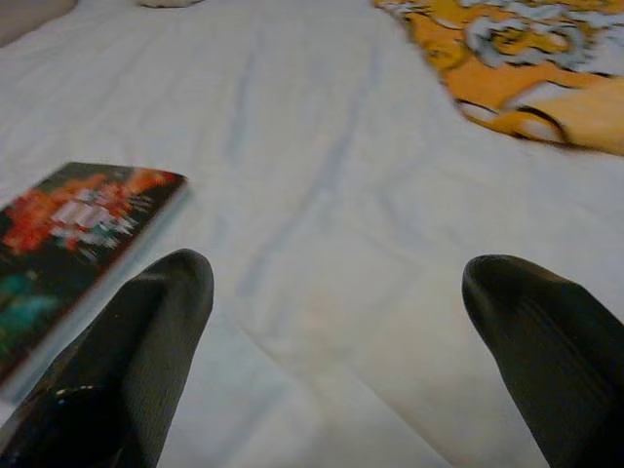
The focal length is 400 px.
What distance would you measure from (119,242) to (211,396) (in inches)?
5.22

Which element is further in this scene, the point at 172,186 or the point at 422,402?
the point at 172,186

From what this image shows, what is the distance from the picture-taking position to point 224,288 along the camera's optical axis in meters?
0.259

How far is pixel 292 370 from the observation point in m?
0.226

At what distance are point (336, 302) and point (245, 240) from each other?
0.278ft

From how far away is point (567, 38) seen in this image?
1.682ft

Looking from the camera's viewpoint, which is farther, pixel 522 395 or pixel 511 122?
pixel 511 122

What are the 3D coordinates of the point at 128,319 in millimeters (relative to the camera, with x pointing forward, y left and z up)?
(65, 30, -15)

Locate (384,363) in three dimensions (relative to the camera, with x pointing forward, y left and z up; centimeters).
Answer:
(22.6, -4.3, -7.8)

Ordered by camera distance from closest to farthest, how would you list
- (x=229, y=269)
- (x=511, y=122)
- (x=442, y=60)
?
(x=229, y=269) < (x=511, y=122) < (x=442, y=60)

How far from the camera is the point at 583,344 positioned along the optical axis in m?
0.062

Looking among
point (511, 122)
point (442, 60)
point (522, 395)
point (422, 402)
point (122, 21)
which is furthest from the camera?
point (122, 21)

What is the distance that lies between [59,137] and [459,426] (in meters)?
0.464

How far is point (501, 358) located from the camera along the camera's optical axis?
0.288 feet

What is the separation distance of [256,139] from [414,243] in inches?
7.88

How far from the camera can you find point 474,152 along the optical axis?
35.0 cm

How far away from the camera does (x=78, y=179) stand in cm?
34.2

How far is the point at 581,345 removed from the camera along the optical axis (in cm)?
6.2

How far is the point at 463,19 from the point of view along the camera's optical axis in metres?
0.612

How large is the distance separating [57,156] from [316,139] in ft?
0.861

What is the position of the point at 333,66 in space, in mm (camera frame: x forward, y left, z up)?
(528, -32, 222)

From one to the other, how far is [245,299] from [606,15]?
0.686m

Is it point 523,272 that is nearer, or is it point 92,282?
point 523,272
